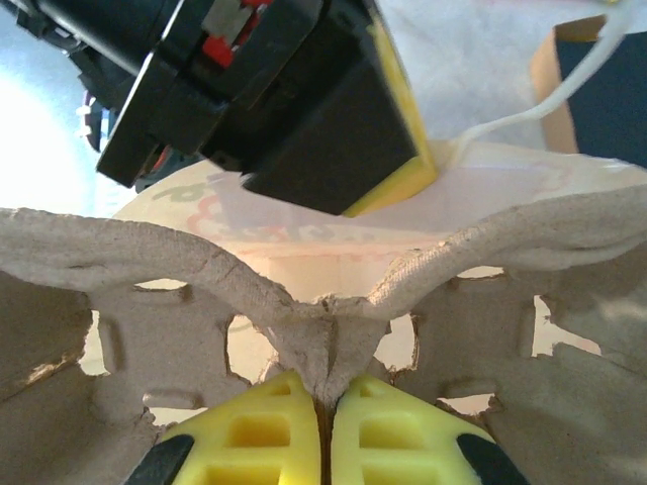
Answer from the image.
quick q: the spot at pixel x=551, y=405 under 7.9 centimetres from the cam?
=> no
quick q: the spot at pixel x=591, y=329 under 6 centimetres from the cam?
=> no
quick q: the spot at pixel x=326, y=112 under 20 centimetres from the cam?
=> yes
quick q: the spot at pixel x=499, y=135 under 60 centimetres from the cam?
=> yes
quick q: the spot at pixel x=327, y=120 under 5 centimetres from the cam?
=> no
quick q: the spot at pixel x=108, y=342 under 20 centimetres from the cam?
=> yes
